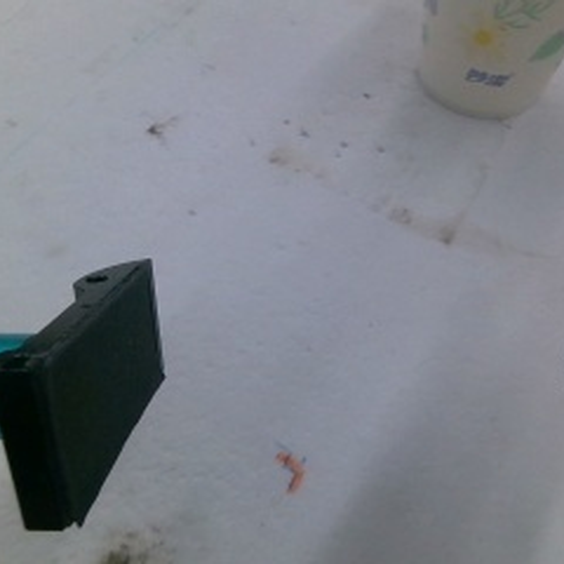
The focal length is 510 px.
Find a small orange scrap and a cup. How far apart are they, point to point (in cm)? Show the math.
Small orange scrap: at (283, 459), depth ~ 14.3 cm
Cup: at (497, 41), depth ~ 17.4 cm
Offset in the image plane ~ 15.0 cm
Depth offset = 17.4 - 14.3 = 3.1 cm
Distance = sqrt(offset in the image plane**2 + depth offset**2) = sqrt(15.0**2 + 3.1**2) = 15.3 cm
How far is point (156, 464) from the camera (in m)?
0.142
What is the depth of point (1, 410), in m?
0.067
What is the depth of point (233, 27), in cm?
23.1
